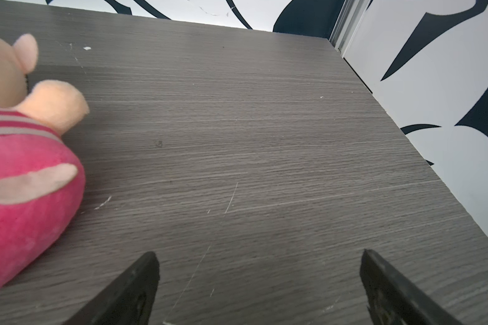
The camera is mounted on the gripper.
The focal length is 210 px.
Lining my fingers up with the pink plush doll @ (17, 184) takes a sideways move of 0.107 meters to the left.
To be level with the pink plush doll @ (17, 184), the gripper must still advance 0.014 meters.
